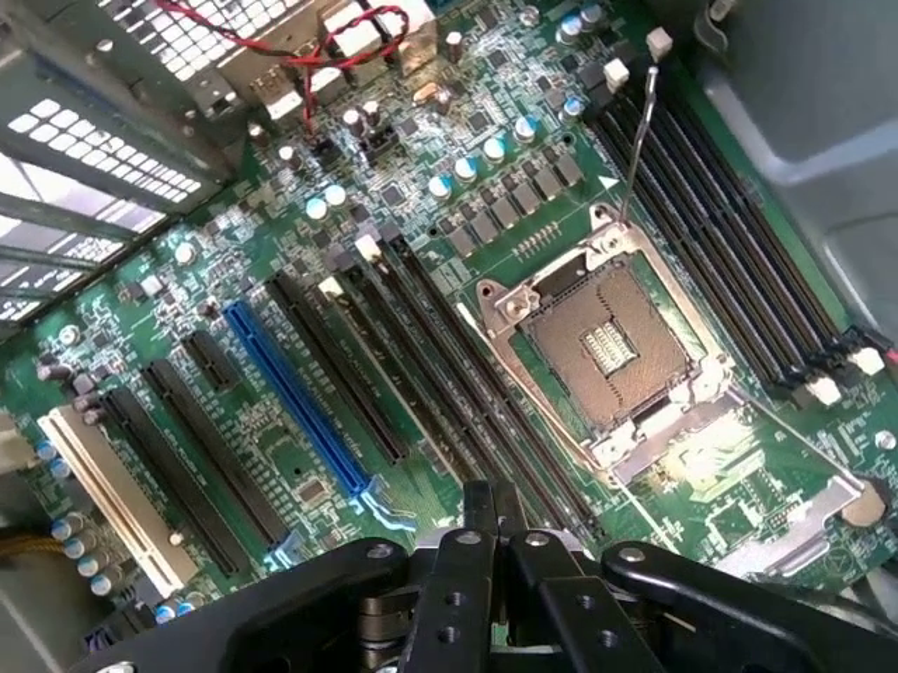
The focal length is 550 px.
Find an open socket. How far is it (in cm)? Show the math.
Pixel: (611, 349)
Endpoints: (549, 263), (669, 435)
Span in pixels = √((669 − 549)² + (435 − 263)²) = 210 px
True span ≈ 8.4 cm
Distance = focal length × true span ÷ span in pixels = 550 × 8.4 ÷ 210 = 22.0 cm
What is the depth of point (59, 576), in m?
0.220
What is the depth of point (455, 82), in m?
0.223
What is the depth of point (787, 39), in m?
0.179
